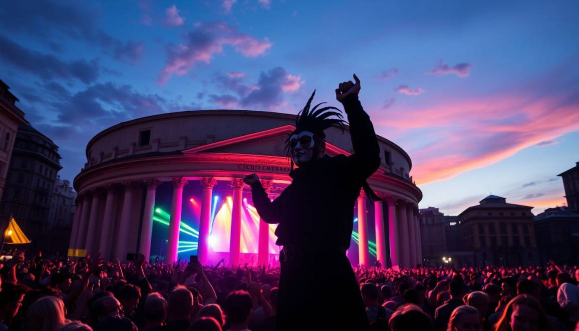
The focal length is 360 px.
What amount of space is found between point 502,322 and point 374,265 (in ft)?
102

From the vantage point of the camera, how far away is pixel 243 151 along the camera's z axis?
102ft

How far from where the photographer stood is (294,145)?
11.6ft

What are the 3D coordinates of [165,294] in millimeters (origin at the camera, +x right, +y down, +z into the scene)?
(-2547, 2655, 7516)

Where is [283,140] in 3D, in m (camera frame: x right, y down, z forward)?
(-0.50, -2.18, 31.78)

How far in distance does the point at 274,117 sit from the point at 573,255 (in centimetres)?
6119

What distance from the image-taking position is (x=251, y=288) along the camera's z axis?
6.32m

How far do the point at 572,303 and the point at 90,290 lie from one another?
810 centimetres

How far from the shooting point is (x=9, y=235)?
14695 mm

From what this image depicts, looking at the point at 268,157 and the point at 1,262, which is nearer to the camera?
the point at 1,262

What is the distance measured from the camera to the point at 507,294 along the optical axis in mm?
6883

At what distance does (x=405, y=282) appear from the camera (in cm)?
726

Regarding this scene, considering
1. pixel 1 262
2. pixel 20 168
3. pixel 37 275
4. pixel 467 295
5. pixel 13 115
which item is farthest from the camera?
pixel 20 168

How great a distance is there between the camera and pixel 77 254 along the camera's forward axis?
30.8 meters

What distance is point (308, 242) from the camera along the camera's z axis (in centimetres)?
285

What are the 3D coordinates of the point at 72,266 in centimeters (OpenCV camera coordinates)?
(-632, 294, 1062)

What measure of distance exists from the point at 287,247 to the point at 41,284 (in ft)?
19.4

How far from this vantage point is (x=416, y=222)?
46281mm

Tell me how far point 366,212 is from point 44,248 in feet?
196

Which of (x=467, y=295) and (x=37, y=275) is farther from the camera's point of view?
(x=37, y=275)

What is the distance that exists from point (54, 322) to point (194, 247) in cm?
3099

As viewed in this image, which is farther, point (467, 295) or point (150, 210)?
point (150, 210)

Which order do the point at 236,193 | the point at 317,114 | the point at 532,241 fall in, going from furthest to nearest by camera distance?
the point at 532,241 > the point at 236,193 > the point at 317,114
